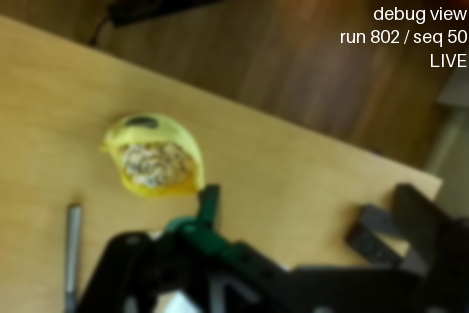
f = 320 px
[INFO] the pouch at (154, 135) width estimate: 14 cm.
